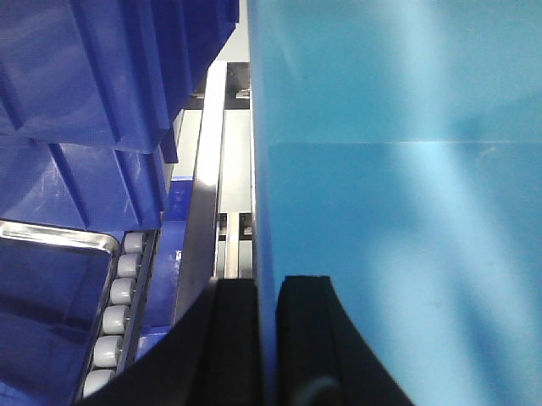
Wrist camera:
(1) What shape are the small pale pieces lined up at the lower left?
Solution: They look like short, rounded cylinders.
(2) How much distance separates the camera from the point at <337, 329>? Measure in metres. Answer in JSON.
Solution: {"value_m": 0.088}
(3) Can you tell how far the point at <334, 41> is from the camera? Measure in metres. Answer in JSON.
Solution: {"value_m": 0.219}
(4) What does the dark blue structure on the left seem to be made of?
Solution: It seems to be made of plastic.
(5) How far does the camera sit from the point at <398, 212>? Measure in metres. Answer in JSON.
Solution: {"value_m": 0.216}
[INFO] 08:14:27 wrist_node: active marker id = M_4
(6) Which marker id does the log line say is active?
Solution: M_4
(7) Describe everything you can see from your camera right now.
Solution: A smooth light blue surface fills the right side of the view, with a darker blue plastic structure on the left. Between them are shiny metal strips and a row of small pale rollers. Dark gripper fingers reach in from the bottom edge.
